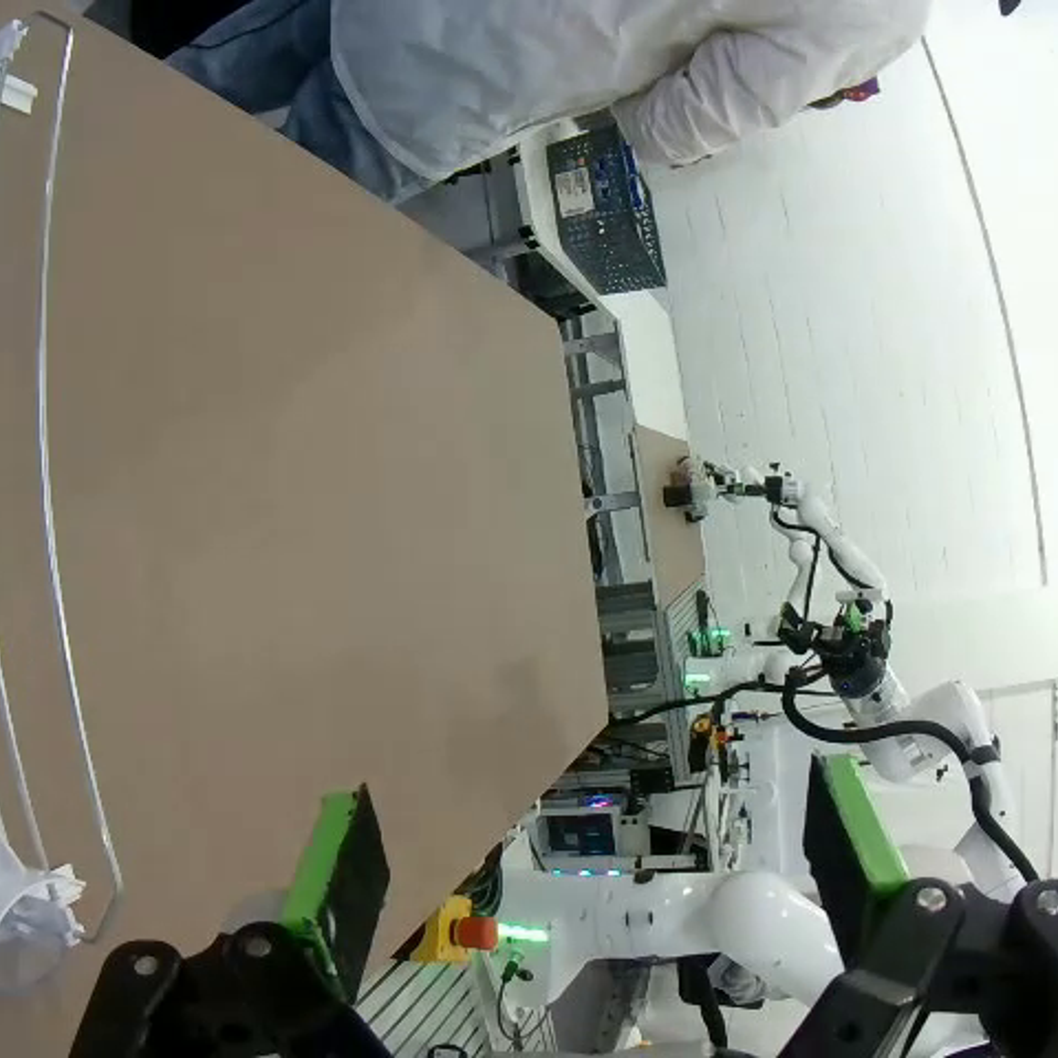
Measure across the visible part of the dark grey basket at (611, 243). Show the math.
Physical size: about 15.0 cm
Edge pixels: (559, 226), (649, 201)
Apparent size = sqrt((649 - 559)^2 + (226 - 201)^2) = 93 px
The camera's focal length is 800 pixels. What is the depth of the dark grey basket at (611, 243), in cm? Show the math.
Depth = focal length * physical size / apparent size = 800 * 15.0 / 93 = 129.0 cm
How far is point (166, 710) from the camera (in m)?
0.361
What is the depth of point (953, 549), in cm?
382.7
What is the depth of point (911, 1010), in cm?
7.5
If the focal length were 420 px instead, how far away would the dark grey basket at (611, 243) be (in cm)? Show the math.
Depth = focal length * physical size / apparent size = 420 * 15.0 / 93 = 67.7 cm
